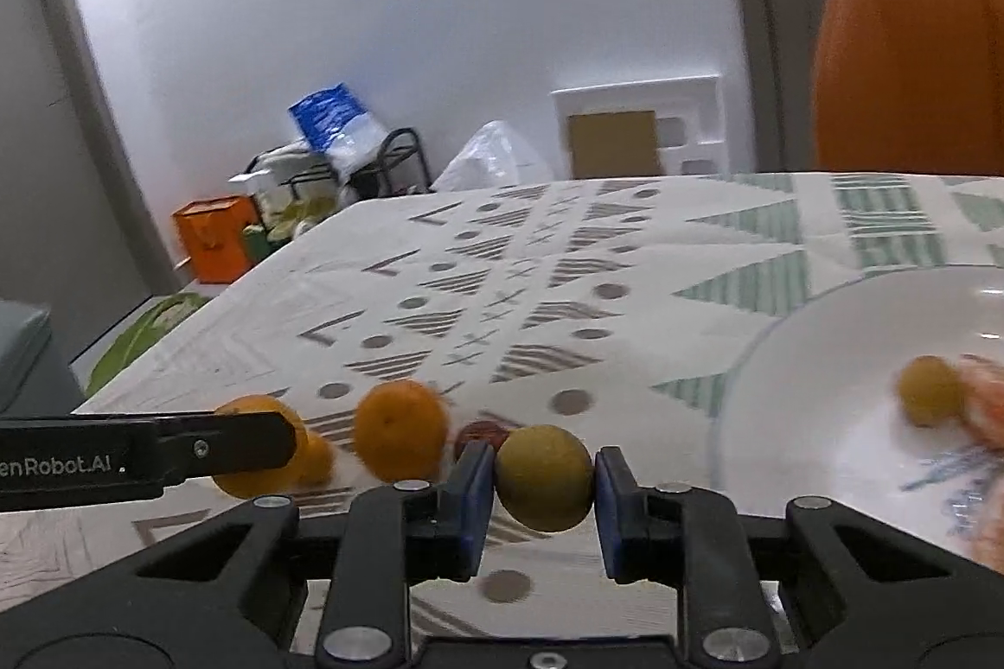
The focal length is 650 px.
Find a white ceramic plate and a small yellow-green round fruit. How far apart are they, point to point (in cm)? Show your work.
White ceramic plate: at (832, 339), depth ≈ 24.0 cm
Small yellow-green round fruit: at (542, 479), depth ≈ 12.1 cm
Gap across the image ≈ 11.6 cm
Depth gap = 24.0 − 12.1 = 11.9 cm
Total distance = √(gap across the image² + depth gap²) = √(11.6² + 11.9²) = 16.6 cm
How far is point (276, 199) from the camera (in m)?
2.081
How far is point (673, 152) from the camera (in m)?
1.669
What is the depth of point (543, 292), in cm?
37.2
